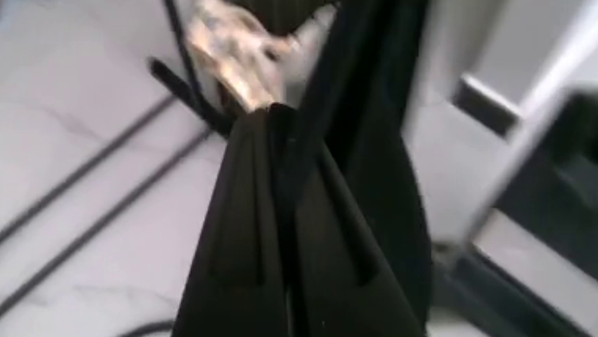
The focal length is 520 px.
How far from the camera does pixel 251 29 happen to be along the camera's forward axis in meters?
0.786

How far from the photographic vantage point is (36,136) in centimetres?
120.7

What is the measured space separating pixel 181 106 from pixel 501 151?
752 mm

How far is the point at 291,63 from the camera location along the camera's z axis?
0.814m

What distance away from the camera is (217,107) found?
1.227m

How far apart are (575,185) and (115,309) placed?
2.735ft

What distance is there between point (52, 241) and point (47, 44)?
60.8 cm

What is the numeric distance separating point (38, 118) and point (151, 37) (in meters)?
0.379

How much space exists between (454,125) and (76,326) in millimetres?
940

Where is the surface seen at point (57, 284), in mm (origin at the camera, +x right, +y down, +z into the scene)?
(-510, 247, 1030)

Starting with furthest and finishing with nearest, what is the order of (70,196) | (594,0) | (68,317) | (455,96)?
(455,96) → (70,196) → (68,317) → (594,0)

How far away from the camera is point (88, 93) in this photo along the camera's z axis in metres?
1.273

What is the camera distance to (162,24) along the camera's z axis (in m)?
1.384

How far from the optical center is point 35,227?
109.1cm

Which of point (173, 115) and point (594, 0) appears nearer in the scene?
point (594, 0)

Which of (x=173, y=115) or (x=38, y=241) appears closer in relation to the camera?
(x=38, y=241)

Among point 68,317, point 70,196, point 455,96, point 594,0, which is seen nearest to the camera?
point 594,0

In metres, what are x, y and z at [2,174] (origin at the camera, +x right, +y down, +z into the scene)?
(-0.722, 0.016, 1.155)

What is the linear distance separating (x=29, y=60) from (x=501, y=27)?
1176mm

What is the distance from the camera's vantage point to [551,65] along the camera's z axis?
1.009 m

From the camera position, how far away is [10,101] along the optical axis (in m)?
1.259

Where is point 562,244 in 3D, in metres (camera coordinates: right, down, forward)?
(0.265, 0.077, 0.562)
